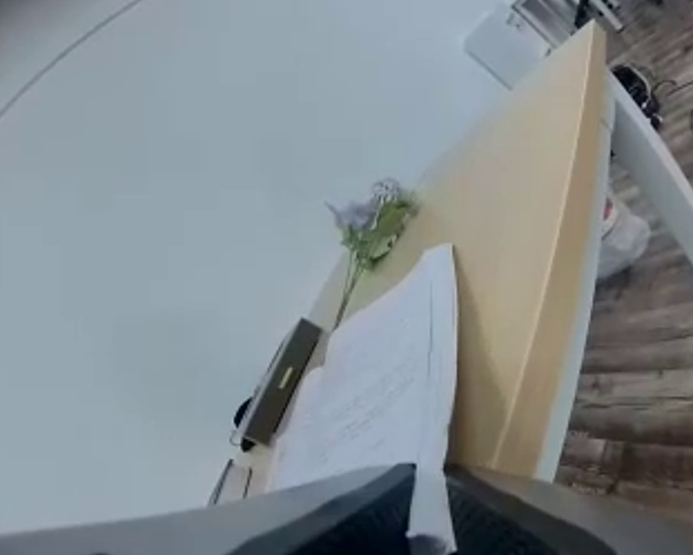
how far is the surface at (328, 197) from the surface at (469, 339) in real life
1174 millimeters
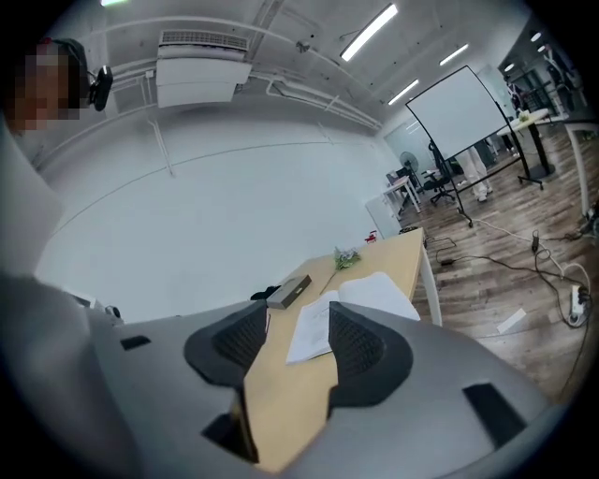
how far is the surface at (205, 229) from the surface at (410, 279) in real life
1251 millimeters
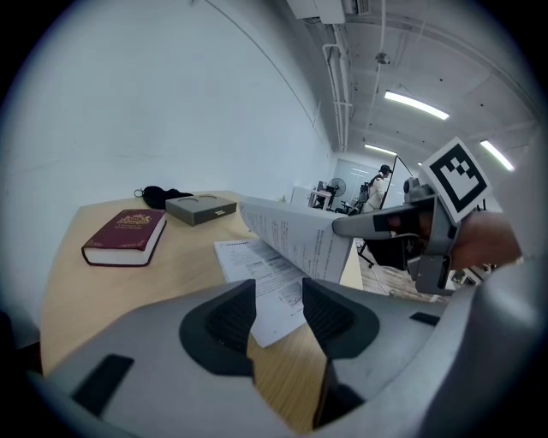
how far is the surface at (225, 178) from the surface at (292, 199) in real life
1688 millimeters
